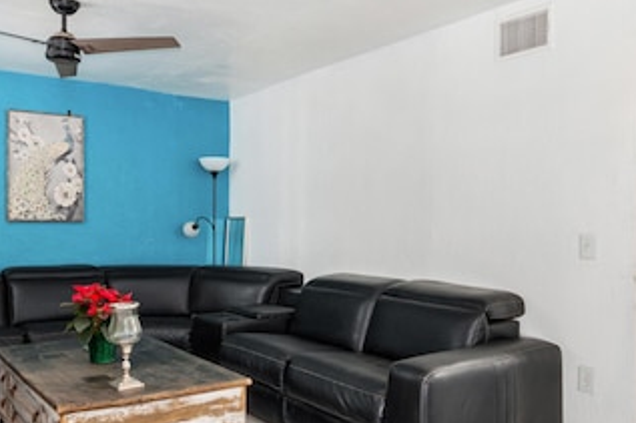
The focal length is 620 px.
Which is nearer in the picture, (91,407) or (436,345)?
(91,407)

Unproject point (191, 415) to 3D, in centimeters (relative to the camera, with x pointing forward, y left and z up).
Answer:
(250, 53, -84)

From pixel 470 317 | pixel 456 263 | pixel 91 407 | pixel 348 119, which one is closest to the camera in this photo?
pixel 91 407

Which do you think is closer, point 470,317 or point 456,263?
point 470,317

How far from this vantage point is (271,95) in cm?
562

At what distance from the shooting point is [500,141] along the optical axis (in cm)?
369

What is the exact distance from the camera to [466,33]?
3.89 m

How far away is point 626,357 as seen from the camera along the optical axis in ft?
10.2

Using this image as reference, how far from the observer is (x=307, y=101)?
519 cm

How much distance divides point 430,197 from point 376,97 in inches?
35.5

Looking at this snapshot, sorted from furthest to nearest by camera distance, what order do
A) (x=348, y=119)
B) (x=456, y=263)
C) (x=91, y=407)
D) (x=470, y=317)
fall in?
(x=348, y=119) → (x=456, y=263) → (x=470, y=317) → (x=91, y=407)

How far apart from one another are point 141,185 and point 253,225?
3.64ft

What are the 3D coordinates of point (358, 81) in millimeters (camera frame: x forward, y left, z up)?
(4694, -287, 979)

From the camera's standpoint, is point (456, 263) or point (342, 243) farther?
point (342, 243)

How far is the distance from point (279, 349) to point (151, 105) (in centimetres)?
303

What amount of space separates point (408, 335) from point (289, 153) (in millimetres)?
2365

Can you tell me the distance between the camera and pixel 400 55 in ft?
14.2

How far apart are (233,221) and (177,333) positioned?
1672 mm

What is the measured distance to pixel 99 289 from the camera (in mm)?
2691

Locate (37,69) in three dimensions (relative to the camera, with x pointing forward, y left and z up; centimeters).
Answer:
(480, 226, 114)

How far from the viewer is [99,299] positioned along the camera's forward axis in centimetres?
264

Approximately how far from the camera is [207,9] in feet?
11.7

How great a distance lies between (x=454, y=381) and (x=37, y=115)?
4.01m
